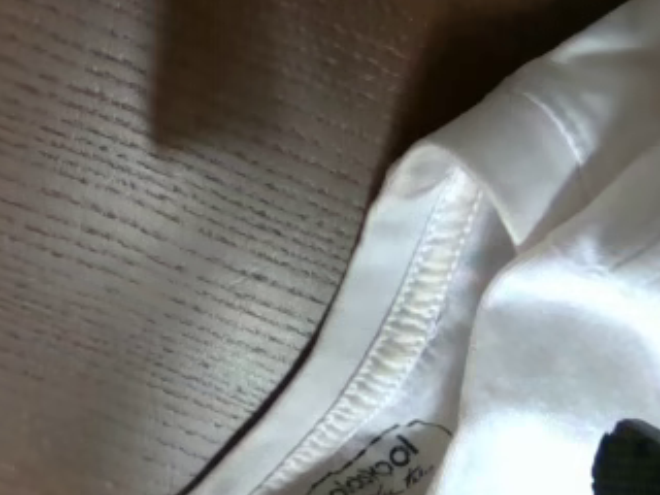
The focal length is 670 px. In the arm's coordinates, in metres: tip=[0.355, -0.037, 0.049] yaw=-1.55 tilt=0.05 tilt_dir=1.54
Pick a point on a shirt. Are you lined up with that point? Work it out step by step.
Shirt: at (646, 254)
Going straight down, the gripper lands at: (292, 255)
Error right in the picture ~ 0.059 m
Error up in the picture ~ 0.019 m
Picture right, in the arm's axes = (cos(yaw), sin(yaw)) = (cos(-1.55), sin(-1.55)) = (0.021, -1.000)
Picture up, in the arm's axes = (-sin(yaw), cos(yaw)) = (1.000, 0.021)
Move = error right * picture right + error up * picture up = 0.059 * (0.021, -1.000) + 0.019 * (1.000, 0.021) = (0.020, -0.059) m
Target = tip + move = (0.355, -0.037) + (0.020, -0.059) = (0.375, -0.096) m
Distance to move = sqrt(0.020**2 + (-0.059)**2) = 0.062 m
Lined up (within 0.02 m)? 0.062 >= 0.02, so no
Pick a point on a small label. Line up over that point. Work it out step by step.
Small label: at (386, 475)
Going straight down, the gripper lands at: (292, 255)
Error right in the picture ~ 0.025 m
Error up in the picture ~ -0.063 m
Picture right, in the arm's axes = (cos(yaw), sin(yaw)) = (cos(-1.55), sin(-1.55)) = (0.021, -1.000)
Picture up, in the arm's axes = (-sin(yaw), cos(yaw)) = (1.000, 0.021)
Move = error right * picture right + error up * picture up = 0.025 * (0.021, -1.000) + (-0.063) * (1.000, 0.021) = (-0.062, -0.026) m
Target = tip + move = (0.355, -0.037) + (-0.062, -0.026) = (0.293, -0.063) m
Distance to move = sqrt((-0.062)**2 + (-0.026)**2) = 0.067 m
Lined up before moving (within 0.02 m)? 0.067 >= 0.02, so no
